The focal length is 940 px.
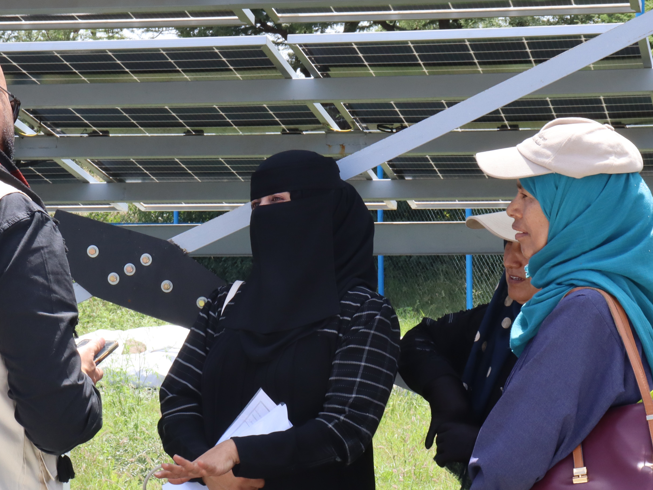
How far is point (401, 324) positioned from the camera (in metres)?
16.3

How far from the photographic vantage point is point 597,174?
7.00ft

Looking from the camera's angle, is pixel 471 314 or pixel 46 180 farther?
pixel 46 180

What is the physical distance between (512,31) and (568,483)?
3.05 metres

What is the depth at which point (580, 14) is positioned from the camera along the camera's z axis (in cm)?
443

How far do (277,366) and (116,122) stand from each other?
3.51 meters

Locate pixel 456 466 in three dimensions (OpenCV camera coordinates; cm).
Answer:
(41, 70, 298)

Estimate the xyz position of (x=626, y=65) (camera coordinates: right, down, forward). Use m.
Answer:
(1.52, -0.91, 4.79)

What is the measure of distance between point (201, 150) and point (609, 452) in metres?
4.22

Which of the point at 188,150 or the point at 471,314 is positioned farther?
the point at 188,150

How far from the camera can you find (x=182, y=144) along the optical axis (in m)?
5.86

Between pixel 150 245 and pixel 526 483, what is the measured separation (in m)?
1.79

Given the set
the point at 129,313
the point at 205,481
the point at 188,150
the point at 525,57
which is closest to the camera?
the point at 205,481

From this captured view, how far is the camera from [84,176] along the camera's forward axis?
678 cm

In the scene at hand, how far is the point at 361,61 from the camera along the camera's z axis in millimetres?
4997

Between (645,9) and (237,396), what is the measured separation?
693 cm

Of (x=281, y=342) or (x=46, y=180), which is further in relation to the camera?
(x=46, y=180)

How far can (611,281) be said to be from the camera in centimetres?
207

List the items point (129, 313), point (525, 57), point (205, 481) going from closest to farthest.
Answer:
point (205, 481) → point (525, 57) → point (129, 313)

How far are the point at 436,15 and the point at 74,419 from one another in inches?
125

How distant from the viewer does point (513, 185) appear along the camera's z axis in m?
6.06

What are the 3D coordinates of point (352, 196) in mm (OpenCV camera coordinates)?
(81, -150, 2910)

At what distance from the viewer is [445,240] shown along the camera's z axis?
5.50 m
